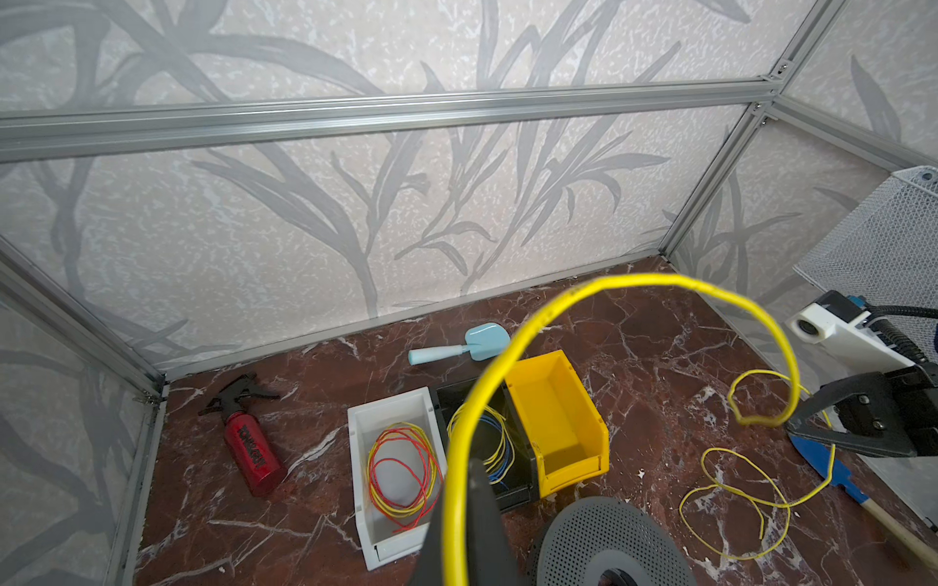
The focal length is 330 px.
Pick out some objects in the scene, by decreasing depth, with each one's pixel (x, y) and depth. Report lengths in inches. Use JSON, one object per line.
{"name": "light blue toy shovel", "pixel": [486, 341], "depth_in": 25.9}
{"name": "yellow plastic bin", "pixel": [567, 435], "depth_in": 22.1}
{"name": "black plastic bin", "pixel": [520, 486], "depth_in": 18.4}
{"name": "red wire", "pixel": [430, 464], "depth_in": 18.1}
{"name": "red spray bottle", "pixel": [262, 471], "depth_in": 17.7}
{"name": "white plastic bin", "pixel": [380, 546], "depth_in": 16.2}

